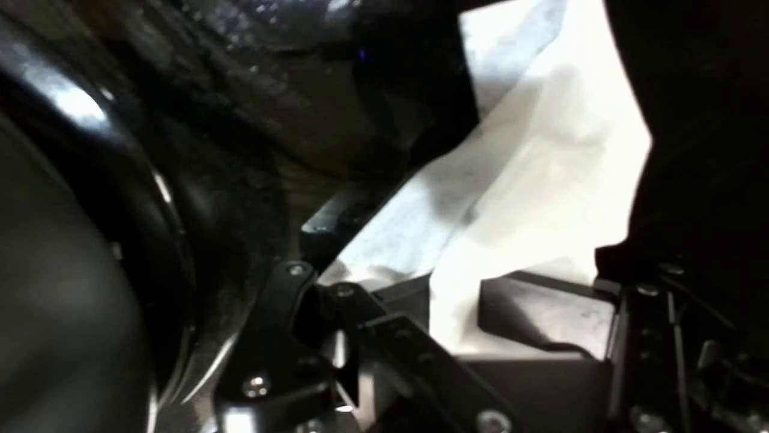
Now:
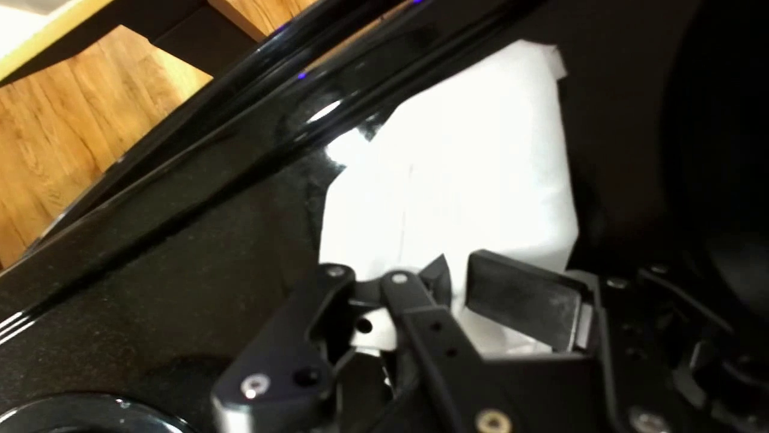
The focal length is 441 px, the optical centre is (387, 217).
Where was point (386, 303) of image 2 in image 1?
on the gripper
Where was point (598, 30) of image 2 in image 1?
out of view
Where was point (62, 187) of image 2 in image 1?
out of view
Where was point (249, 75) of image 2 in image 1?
out of view
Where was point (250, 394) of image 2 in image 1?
on the gripper
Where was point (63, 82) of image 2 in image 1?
out of view
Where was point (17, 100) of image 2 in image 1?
out of view
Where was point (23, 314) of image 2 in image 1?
out of view
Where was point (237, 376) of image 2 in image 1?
on the gripper
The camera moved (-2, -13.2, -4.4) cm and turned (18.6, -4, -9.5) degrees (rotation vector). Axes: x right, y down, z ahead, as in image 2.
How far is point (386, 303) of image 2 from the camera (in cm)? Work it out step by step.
Match in image 1: it moves with the camera, so can't triangulate
Depth by eye: about 11.5 cm
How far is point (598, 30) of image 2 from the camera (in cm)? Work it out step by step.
Match in image 1: out of view, so can't triangulate
Depth by eye: about 16.6 cm
